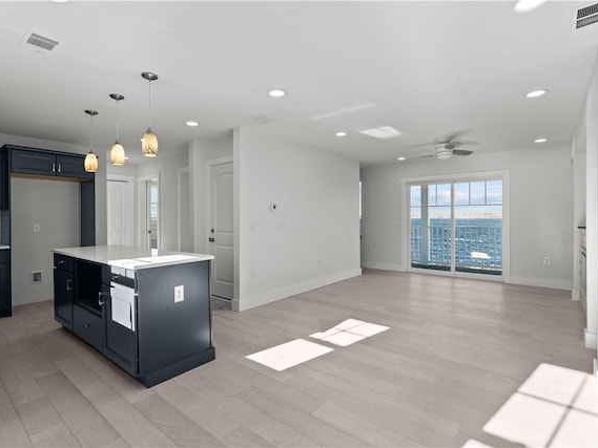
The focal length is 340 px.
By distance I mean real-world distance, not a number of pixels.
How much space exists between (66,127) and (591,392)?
6.07 m

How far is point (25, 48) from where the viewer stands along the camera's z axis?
2.36 m

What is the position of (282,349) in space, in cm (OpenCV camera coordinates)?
(-17, 123, 329)

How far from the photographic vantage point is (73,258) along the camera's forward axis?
11.2 ft

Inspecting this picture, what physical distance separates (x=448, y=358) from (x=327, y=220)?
3.71 meters

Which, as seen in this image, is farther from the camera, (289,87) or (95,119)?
(95,119)

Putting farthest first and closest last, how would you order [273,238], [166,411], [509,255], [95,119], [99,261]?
1. [509,255]
2. [273,238]
3. [95,119]
4. [99,261]
5. [166,411]

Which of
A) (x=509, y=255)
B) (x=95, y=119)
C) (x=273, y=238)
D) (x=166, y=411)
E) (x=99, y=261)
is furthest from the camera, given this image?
(x=509, y=255)

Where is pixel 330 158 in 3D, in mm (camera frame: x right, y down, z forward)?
(600, -1261, 6582)

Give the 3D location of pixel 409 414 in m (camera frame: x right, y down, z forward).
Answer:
(0.72, 1.25, 2.25)

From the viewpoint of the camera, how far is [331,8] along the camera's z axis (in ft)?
6.64

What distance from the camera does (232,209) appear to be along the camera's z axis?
5122mm

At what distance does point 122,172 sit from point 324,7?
6.35m

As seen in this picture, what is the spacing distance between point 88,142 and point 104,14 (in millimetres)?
3869

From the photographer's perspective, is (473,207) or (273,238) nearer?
(273,238)

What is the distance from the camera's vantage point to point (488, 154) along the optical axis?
22.2 feet

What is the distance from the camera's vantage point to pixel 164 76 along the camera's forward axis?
290 cm

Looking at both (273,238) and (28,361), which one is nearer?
(28,361)

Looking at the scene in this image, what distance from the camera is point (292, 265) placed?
5606 mm

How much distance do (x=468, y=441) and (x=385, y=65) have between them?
269cm

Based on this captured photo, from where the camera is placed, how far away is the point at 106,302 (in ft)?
9.39

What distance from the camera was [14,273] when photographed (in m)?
4.77

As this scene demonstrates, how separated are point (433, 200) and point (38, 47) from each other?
716cm
